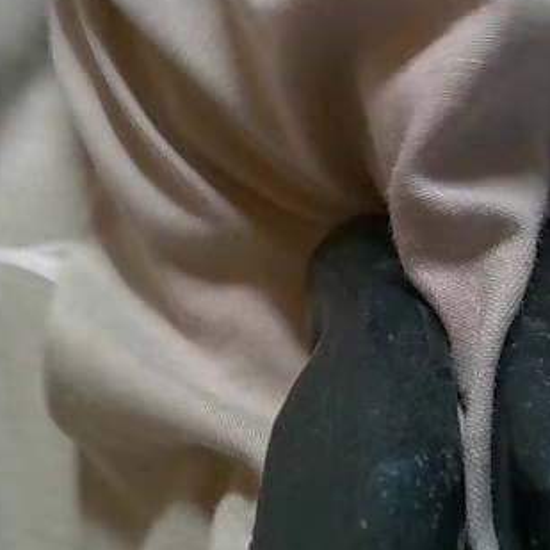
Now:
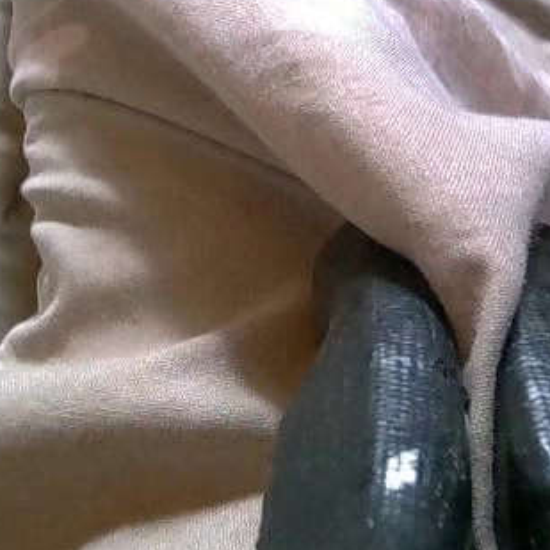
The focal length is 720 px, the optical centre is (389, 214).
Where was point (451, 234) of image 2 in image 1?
moved
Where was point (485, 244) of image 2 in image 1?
moved
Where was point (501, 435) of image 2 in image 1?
on the gripper
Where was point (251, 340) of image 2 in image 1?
moved
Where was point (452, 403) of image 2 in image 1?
on the gripper
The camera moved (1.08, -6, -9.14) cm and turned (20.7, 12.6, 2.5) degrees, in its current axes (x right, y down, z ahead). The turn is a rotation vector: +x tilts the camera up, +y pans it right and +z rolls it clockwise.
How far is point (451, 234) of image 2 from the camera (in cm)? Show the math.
Match in image 1: it moved, so can't triangulate
Depth ≈ 7.0 cm
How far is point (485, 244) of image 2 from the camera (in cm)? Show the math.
Match in image 1: it moved, so can't triangulate
Depth ≈ 6.9 cm
